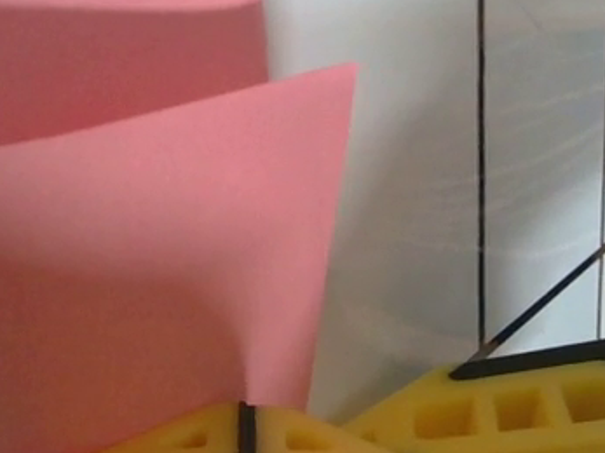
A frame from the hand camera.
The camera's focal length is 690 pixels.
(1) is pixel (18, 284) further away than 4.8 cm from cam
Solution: yep
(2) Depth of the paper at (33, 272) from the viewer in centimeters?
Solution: approximately 7.6 cm
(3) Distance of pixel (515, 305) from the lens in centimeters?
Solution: approximately 19.6 cm
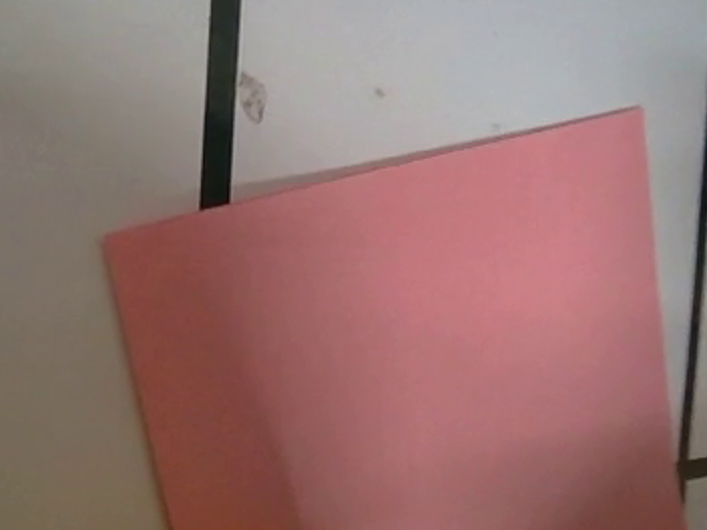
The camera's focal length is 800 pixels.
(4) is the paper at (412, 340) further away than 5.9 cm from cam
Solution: yep
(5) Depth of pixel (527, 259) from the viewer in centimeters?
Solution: approximately 12.4 cm
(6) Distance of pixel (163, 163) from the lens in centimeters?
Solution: approximately 8.9 cm
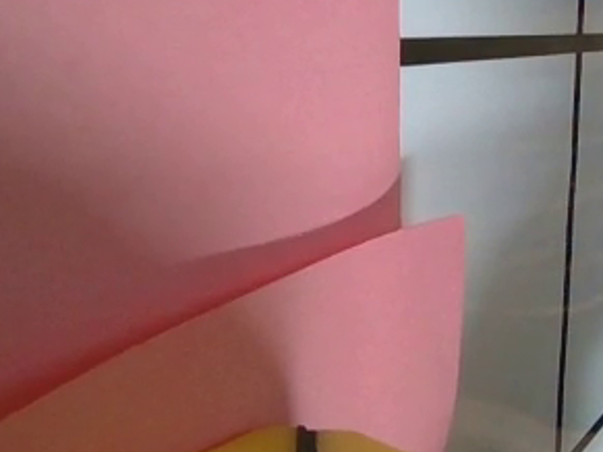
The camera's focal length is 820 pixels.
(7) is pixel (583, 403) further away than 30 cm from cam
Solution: nope
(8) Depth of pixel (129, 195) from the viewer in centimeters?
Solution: approximately 7.8 cm
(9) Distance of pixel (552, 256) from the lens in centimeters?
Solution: approximately 17.6 cm
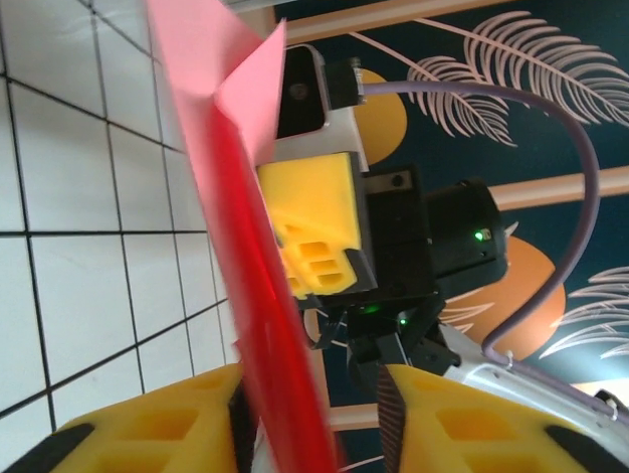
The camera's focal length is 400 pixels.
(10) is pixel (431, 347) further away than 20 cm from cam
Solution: yep
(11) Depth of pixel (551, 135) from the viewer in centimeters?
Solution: approximately 67.0 cm
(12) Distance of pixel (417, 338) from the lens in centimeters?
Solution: approximately 27.1 cm
